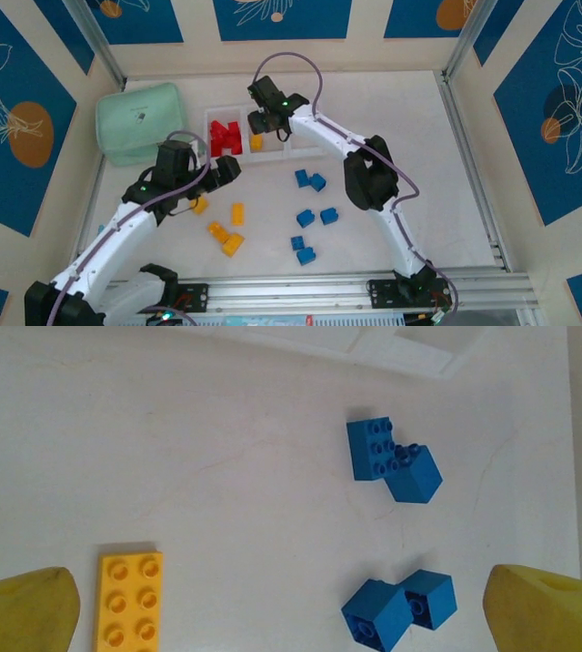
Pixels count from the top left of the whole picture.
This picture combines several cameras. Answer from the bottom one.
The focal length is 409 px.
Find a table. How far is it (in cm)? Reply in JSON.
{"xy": [201, 458], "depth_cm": 25.1}
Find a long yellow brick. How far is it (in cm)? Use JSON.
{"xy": [129, 615], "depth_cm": 20.8}
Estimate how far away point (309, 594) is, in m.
0.29
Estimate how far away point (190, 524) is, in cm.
24.3
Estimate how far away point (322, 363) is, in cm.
31.9
